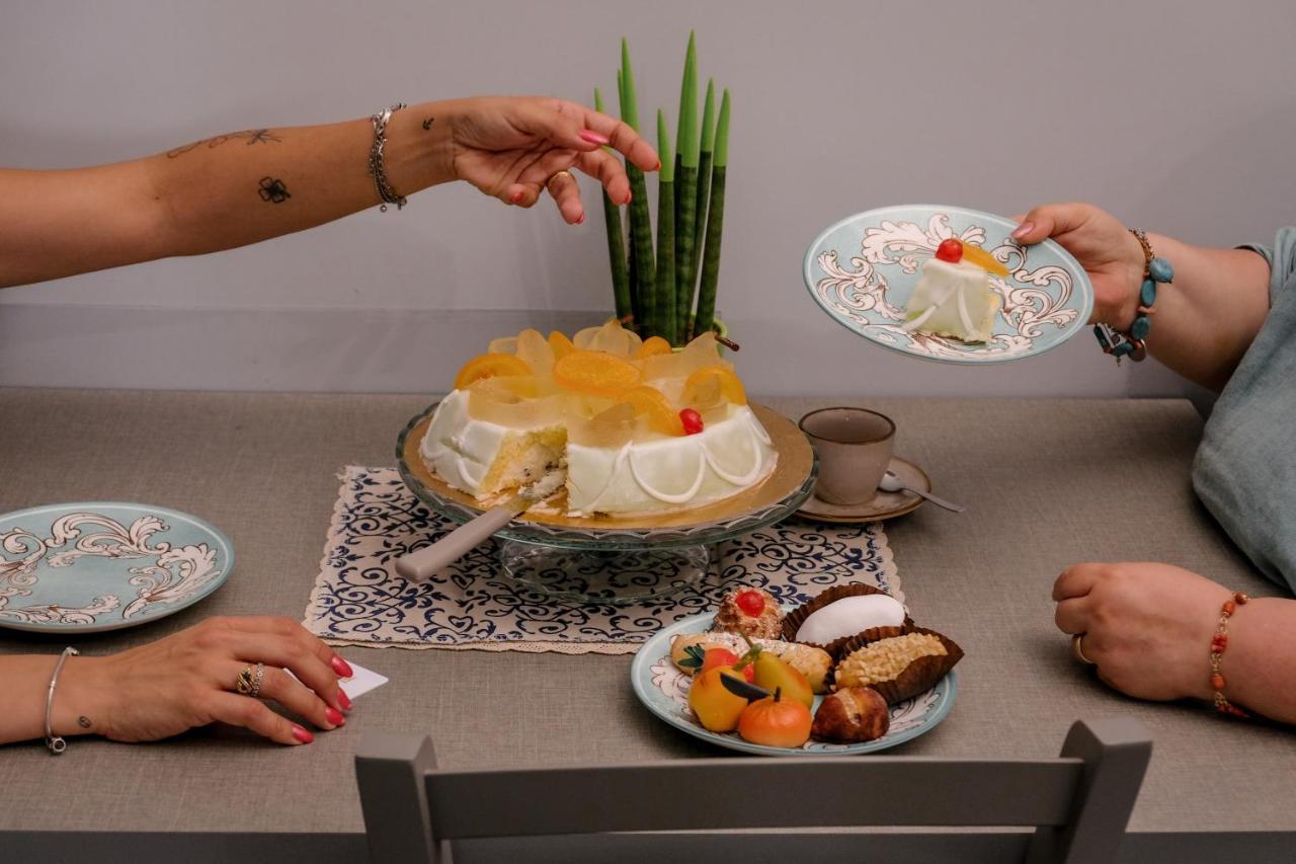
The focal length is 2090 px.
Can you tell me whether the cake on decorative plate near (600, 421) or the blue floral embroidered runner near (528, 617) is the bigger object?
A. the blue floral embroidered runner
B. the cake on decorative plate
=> A
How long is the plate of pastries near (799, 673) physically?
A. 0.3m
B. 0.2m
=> B
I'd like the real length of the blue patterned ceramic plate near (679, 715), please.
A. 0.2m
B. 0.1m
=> A
